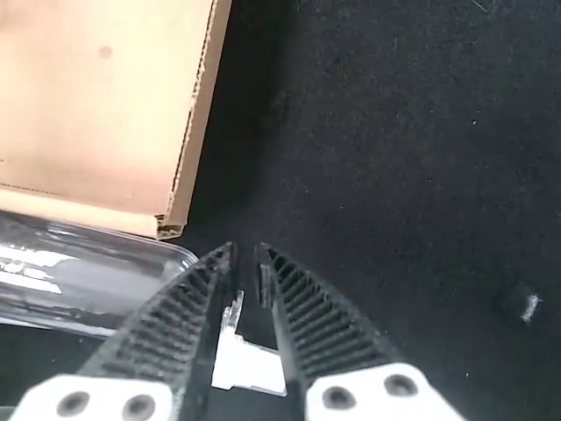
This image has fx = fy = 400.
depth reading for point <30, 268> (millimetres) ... 172
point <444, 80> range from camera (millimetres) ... 189
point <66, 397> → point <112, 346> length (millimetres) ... 15
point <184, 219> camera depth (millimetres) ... 164
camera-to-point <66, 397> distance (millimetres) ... 74
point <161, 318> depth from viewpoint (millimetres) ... 98
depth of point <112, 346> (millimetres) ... 88
